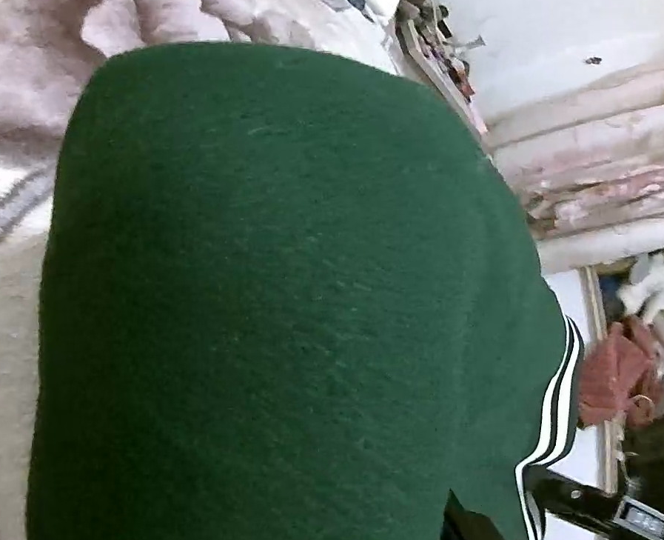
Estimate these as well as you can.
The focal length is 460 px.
- Let me know the depth of the surface at (131, 11). Give it in centimetres. A rough figure will do. Format: JSON
- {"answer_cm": 33}
- How far apart are the green garment seen at (257, 301) and the surface at (507, 133) in real space, point to point (centimetres)? A rough figure will do. Format: JSON
- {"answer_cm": 165}
- Who's closer to the camera, the surface at (568, 41) or the green garment seen at (257, 301)? Format: JSON
- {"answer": "green garment seen at (257, 301)"}
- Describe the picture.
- A dark green garment with black and white striped trim fills most of the view, with pale fabrics, a reddish cloth and other household clutter around it and a black device at the lower right.
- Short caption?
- Green garment with striped trim
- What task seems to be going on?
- A gripper seems to be handling a piece of clothing, perhaps to fold or arrange it.
